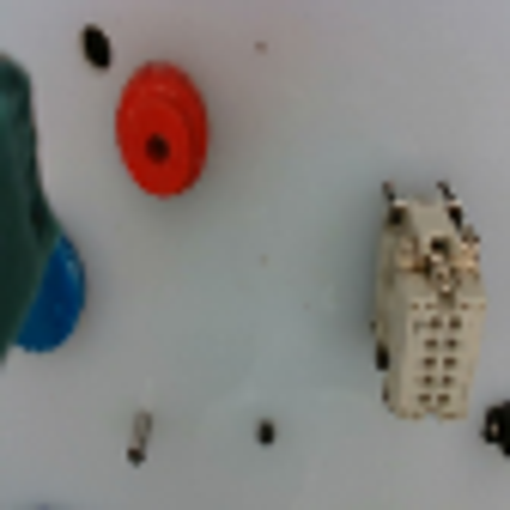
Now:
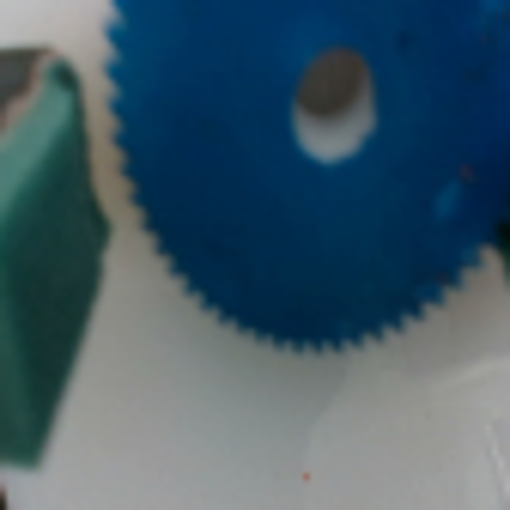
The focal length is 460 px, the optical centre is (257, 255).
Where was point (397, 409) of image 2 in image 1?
out of view
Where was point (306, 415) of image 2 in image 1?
out of view
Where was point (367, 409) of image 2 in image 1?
out of view
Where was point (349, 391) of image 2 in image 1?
out of view
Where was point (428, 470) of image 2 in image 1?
out of view
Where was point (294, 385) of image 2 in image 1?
out of view
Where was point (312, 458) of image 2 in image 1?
out of view
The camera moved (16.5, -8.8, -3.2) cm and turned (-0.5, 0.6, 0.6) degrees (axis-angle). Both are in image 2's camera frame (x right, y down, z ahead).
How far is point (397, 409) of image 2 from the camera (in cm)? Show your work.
Match in image 1: out of view, so can't triangulate
Depth ≈ 35.7 cm
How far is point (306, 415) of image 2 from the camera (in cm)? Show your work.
Match in image 1: out of view, so can't triangulate
Depth ≈ 35.0 cm
